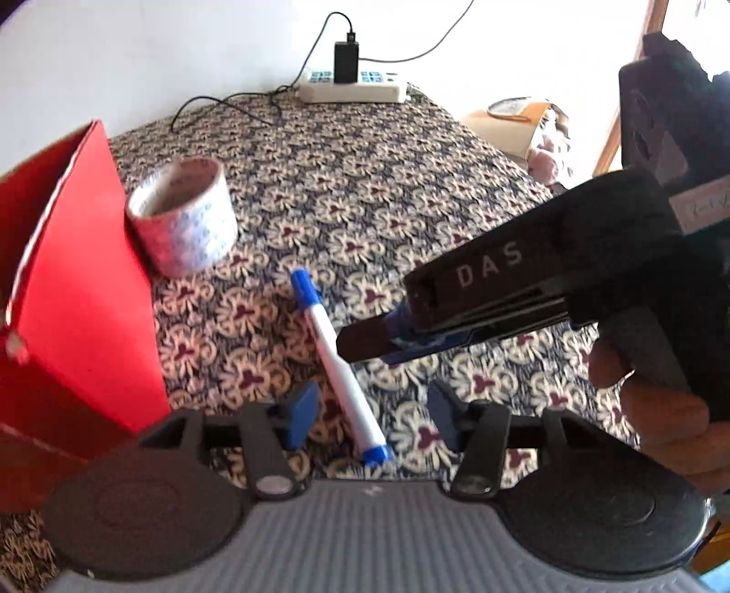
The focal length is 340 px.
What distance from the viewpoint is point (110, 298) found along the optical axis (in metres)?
0.127

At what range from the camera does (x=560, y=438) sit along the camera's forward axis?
73mm

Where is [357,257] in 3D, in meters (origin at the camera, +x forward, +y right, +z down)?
(0.246, -0.017, -0.033)

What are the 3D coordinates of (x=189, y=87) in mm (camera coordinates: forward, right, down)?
(421, -323, -363)

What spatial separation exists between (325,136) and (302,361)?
0.973 ft

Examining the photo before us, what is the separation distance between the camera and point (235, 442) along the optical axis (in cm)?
8.7

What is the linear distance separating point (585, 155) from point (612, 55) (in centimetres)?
41.6

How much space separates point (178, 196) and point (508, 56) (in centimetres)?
77.8

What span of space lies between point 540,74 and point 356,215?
790 mm

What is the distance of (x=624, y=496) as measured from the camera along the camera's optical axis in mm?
46

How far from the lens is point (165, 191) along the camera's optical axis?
21.4 cm

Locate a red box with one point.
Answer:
[82, 296]

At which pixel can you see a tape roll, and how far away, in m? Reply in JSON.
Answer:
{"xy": [192, 228], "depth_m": 0.197}

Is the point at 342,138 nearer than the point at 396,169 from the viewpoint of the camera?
No

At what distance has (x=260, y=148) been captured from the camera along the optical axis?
1.130 feet

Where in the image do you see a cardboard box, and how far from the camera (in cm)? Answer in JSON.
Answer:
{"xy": [507, 123], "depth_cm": 50.8}

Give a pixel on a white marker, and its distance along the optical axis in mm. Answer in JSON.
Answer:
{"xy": [315, 314], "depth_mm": 194}

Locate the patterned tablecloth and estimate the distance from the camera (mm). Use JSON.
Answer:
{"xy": [365, 182], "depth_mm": 311}

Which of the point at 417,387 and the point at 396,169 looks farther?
the point at 396,169

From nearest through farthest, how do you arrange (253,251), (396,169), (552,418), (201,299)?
(552,418)
(201,299)
(253,251)
(396,169)

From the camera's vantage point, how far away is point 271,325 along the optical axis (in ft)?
0.672

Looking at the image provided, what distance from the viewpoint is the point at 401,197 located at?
0.299 metres

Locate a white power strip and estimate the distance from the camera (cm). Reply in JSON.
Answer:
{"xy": [351, 91], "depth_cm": 43.2}
